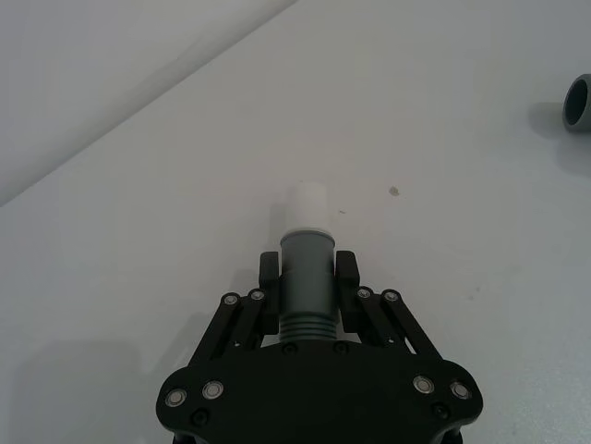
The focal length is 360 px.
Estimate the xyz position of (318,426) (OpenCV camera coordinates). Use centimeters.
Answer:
(0.6, 4.9, 8.7)

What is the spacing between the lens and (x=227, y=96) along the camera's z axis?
0.245 m

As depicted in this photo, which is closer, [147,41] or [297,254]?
[297,254]

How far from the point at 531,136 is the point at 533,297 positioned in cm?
10.2

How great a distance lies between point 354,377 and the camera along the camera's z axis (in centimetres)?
9.9

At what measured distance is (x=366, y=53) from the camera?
252 mm

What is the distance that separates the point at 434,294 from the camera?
0.166 m

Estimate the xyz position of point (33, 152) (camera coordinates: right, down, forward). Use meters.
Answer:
(-0.169, -0.046, 0.233)

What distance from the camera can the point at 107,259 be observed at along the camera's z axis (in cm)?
19.0

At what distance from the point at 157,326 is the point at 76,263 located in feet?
0.197

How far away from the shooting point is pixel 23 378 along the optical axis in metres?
0.163

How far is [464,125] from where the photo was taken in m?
0.217

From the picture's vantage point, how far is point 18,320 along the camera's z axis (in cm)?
17.7

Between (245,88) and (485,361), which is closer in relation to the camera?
(485,361)

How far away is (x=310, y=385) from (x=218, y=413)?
0.97 inches

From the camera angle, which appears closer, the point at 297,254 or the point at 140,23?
the point at 297,254

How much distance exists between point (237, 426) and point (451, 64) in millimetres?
253

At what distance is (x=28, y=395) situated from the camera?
0.520ft

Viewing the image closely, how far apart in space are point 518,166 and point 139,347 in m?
0.218

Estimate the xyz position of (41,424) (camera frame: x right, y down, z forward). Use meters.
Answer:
(-0.107, 0.085, 0.152)

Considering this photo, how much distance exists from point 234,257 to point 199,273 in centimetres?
1.9
